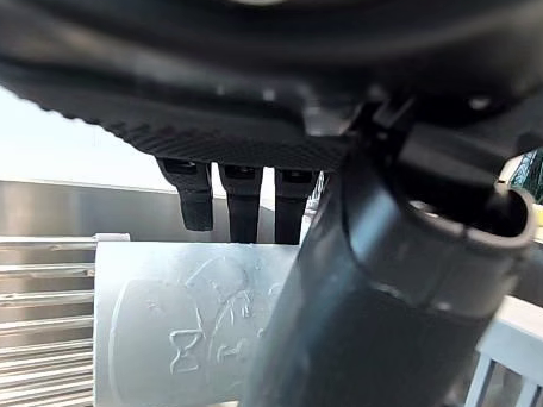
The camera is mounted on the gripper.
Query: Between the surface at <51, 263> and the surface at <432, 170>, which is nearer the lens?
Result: It looks like the surface at <432, 170> is nearer.
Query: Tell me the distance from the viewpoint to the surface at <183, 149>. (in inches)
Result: It's 3.3 in away.
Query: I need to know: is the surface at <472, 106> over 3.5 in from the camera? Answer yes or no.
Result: No.
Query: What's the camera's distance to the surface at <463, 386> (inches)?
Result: The camera is 5.7 in from the surface at <463, 386>.
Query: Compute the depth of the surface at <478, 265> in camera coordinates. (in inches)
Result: Depth: 1.9 in.
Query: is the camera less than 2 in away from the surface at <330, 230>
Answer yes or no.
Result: No.
